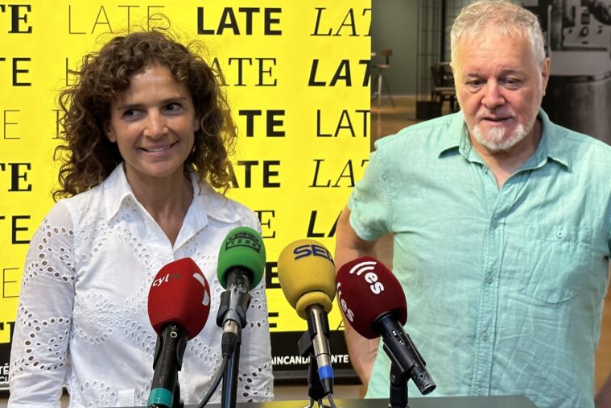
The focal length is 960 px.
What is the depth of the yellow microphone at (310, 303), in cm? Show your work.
Opposite edges: (309, 239), (309, 385)
Real span parallel to the image plane ≈ 18.7 cm
Span in pixels = 385 - 239 = 146 px
Distance = focal length * real span / span in pixels = 960 * 18.7 / 146 = 123.0 cm
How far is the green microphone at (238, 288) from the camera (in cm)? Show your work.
Opposite edges: (240, 227), (231, 355)
Real span parallel to the image plane ≈ 16.8 cm
Span in pixels = sqrt((240 - 231)^2 + (355 - 227)^2) = 128 px
Distance = focal length * real span / span in pixels = 960 * 16.8 / 128 = 126.0 cm
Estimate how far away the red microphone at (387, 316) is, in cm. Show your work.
Opposite edges: (375, 258), (422, 394)
Real span parallel to the image plane ≈ 17.7 cm
Span in pixels = sqrt((422 - 375)^2 + (394 - 258)^2) = 144 px
Distance = focal length * real span / span in pixels = 960 * 17.7 / 144 = 118.0 cm
